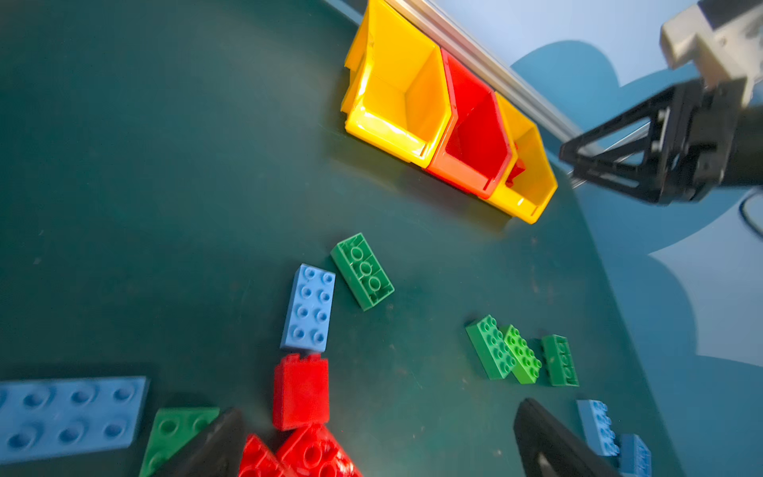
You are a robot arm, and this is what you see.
Operator: If the light blue brick @ (83, 408) shifted slightly left in the frame, would the horizontal distance between the light blue brick @ (83, 408) and the green brick @ (359, 265) shrink?
Robot: No.
Operator: If this photo were flipped top-to-bottom, would the green brick @ (359, 265) be to the right or left of the light blue brick @ (83, 408)?
Robot: Right.
Operator: If you swept your eyes down from the top edge of the picture, which of the light blue brick @ (83, 408) or the green brick @ (359, 265) would you come to first?
Robot: The green brick.
